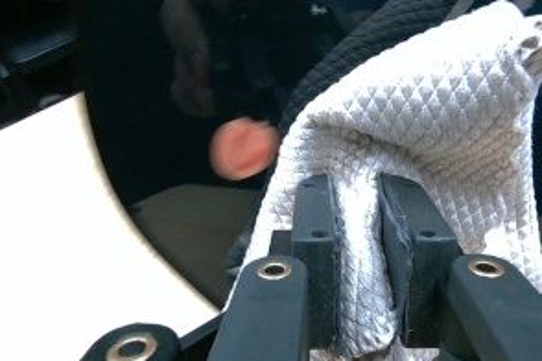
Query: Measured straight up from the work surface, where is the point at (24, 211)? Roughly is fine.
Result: 0 in
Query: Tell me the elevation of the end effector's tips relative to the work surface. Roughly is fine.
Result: 4 in
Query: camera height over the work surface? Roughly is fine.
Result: 7 in
